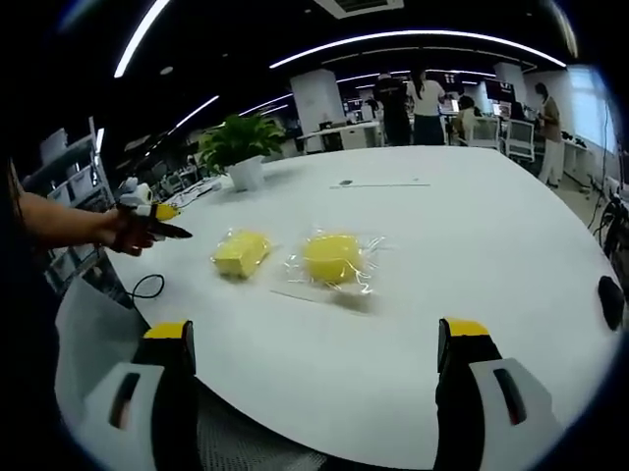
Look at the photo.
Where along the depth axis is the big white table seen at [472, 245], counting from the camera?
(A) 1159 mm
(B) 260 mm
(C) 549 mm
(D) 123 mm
B
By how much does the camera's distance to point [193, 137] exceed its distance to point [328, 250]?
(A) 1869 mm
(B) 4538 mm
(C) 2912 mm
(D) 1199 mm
B
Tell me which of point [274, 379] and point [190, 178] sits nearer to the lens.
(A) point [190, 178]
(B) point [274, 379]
B
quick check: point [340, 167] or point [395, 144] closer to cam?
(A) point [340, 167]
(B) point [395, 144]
A
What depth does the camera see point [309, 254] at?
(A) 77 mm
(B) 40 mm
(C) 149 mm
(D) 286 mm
D
